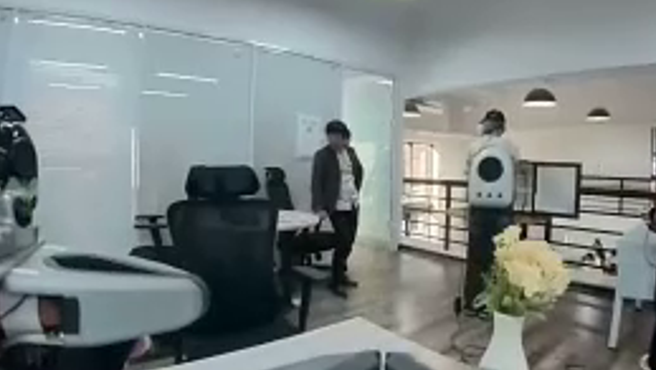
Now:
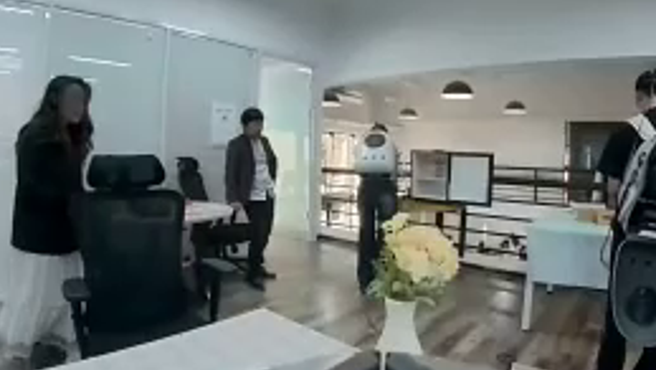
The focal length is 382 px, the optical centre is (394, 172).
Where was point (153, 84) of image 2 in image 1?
[241, 98]
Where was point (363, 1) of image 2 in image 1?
[443, 12]
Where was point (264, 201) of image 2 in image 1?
[349, 211]
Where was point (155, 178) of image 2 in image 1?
[250, 188]
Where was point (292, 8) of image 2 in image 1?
[373, 22]
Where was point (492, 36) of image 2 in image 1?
[575, 42]
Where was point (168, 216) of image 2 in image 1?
[259, 225]
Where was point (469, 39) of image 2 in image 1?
[550, 46]
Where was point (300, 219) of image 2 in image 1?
[381, 228]
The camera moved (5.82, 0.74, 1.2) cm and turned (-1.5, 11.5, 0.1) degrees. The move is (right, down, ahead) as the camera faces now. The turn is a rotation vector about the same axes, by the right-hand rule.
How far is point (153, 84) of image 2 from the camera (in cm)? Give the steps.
In image 1: (241, 98)
Lens distortion: too large to triangulate
Depth by eye ≈ 315.1 cm
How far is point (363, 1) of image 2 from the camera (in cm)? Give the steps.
In image 1: (443, 12)
Lens distortion: too large to triangulate
Depth by eye ≈ 442.9 cm
